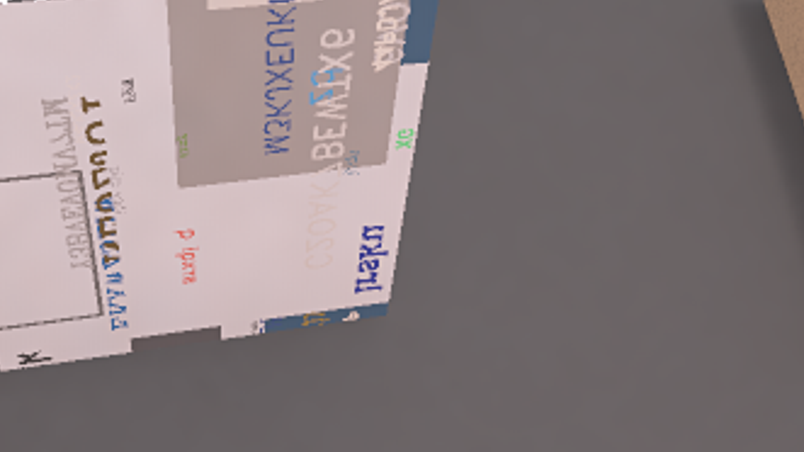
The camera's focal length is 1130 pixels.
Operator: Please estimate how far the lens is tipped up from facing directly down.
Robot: roughly 43 degrees
